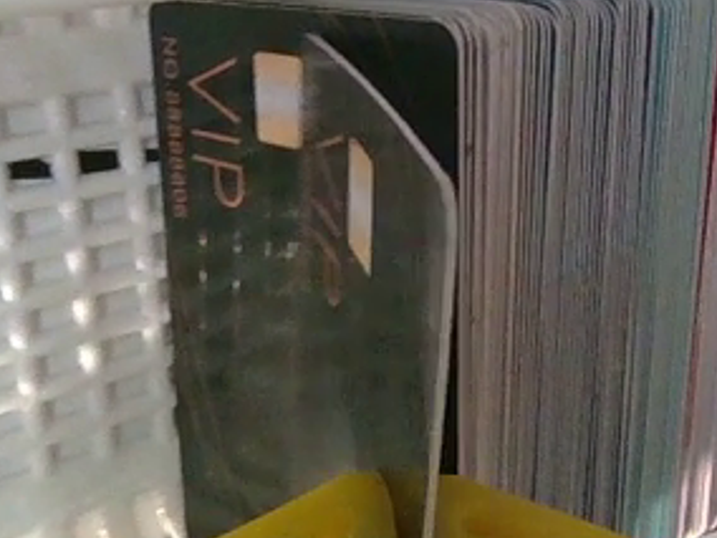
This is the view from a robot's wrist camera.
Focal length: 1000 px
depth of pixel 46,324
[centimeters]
Roughly 14.8 cm
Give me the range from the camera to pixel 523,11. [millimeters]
Roughly 107 mm
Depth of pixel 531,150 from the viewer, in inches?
Roughly 4.4 in
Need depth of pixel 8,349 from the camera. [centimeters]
Roughly 14.6 cm
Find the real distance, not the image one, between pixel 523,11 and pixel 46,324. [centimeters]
Roughly 8.4 cm
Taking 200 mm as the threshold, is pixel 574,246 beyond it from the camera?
No
